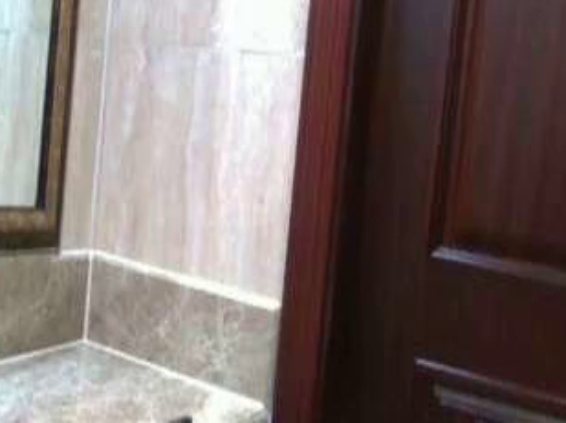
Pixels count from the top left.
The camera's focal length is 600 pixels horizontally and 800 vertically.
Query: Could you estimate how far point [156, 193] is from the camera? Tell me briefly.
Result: It's 1.002 metres away.
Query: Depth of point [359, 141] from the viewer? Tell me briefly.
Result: Looks like 0.909 metres.
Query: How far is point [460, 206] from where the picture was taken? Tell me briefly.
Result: Around 0.891 metres.
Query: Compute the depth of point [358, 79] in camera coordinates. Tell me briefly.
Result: Its depth is about 0.890 metres.
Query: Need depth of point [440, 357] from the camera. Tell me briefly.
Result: About 0.890 metres from the camera.
